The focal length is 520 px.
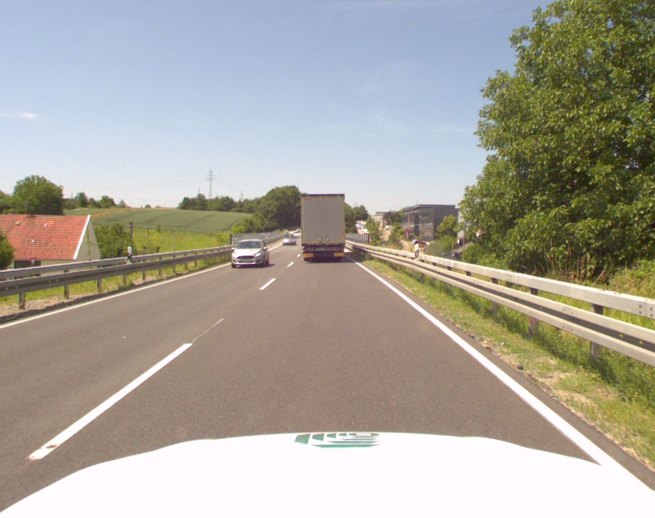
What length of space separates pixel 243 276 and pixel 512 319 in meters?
13.7

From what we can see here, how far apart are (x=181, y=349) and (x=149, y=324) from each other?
2.46m

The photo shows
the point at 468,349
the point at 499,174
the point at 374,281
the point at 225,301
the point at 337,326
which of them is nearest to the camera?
the point at 468,349

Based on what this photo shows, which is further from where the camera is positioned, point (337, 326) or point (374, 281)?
point (374, 281)

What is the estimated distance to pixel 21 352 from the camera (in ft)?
24.2

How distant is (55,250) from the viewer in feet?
219

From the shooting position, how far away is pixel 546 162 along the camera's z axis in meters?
17.0

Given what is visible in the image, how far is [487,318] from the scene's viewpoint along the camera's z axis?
9.92 metres

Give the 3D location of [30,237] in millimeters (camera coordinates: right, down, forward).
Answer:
(-38734, -2832, 67667)

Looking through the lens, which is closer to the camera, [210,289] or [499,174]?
[210,289]

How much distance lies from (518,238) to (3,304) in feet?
52.9

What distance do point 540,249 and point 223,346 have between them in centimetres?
1321

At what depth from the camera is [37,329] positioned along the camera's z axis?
362 inches

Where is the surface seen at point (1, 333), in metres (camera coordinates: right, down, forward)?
(-5.48, 1.23, 8.83)

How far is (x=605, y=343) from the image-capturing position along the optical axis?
5.20 m

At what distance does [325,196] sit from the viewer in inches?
1155

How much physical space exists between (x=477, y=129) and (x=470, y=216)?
4363 millimetres

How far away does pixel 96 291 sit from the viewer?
1560 cm

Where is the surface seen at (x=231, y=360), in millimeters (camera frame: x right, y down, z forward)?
(-1233, 1278, 6729)

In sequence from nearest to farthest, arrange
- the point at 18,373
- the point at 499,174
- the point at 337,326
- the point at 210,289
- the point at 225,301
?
the point at 18,373, the point at 337,326, the point at 225,301, the point at 210,289, the point at 499,174

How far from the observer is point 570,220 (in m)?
17.8

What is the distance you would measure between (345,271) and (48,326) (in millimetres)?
14966

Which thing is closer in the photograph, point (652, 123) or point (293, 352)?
point (293, 352)
